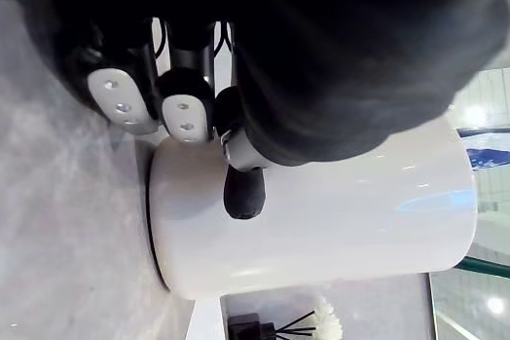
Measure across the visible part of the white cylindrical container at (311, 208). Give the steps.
True size ~ 15.2 cm
Edge pixels: (151, 221), (475, 195)
Size in pixels = sqrt((475 - 151)**2 + (221 - 195)**2) = 325 px
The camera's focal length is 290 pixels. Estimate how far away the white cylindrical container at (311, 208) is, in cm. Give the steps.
Depth = focal length * true size / size in pixels = 290 * 15.2 / 325 = 13.6 cm
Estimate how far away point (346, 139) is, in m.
0.071
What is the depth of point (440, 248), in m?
0.140
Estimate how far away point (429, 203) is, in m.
0.136
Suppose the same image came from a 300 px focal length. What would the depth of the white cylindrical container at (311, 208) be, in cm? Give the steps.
Depth = focal length * true size / size in pixels = 300 * 15.2 / 325 = 14.0 cm
